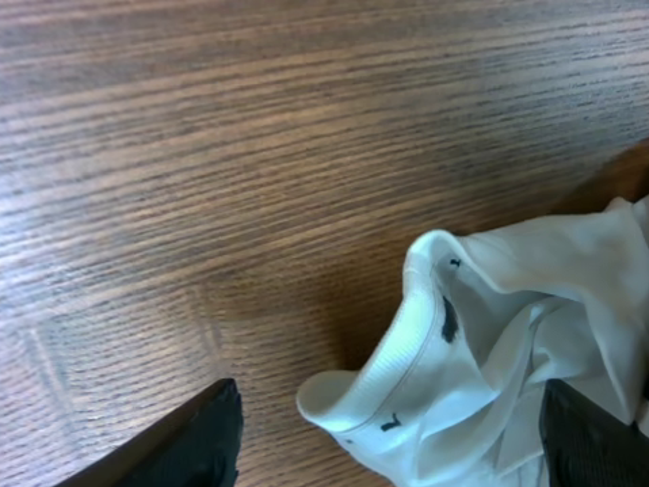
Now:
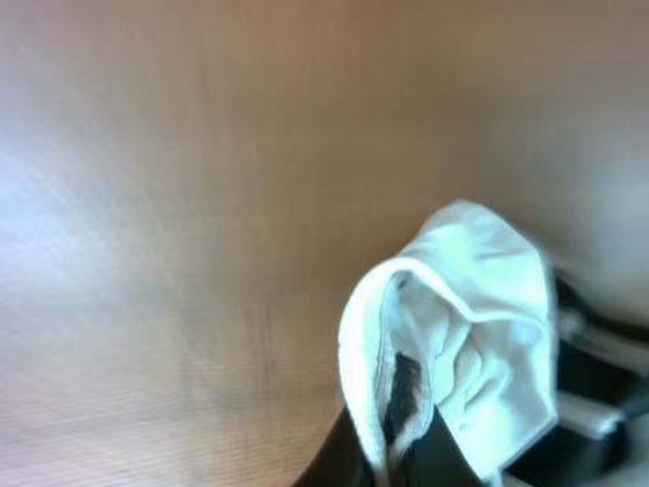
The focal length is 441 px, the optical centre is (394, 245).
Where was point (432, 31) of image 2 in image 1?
out of view
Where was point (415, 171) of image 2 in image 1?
[424, 56]
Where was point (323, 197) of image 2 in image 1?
[277, 114]
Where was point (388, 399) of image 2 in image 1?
moved
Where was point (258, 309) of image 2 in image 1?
[196, 319]
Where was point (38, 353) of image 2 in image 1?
out of view
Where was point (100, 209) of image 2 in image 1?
out of view
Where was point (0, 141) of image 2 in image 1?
out of view
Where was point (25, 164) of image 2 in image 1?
out of view
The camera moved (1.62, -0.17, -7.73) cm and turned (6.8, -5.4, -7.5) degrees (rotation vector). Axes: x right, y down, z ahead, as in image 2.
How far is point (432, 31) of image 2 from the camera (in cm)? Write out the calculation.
Match in image 1: out of view, so can't triangulate
Estimated depth ≈ 19.6 cm
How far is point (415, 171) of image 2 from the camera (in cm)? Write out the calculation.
Match in image 1: (424, 56)
Lens distortion: small
With the camera's turn undone = (424, 56) rotated by (-6.8, 5.4, 7.5) degrees = (484, 121)
Disparity in x = 484 - 415 = 69 px
Pixels from centre = 484 - 394 = 90 px
Depth = (focal length · move right - pixels from centre · move ahead) / disparity = (441 · 1.62 - 90 · (-7.73)) / 69 = (714.42 - (-695.7)) / 69 = 1410.12 / 69 = 20.4 cm
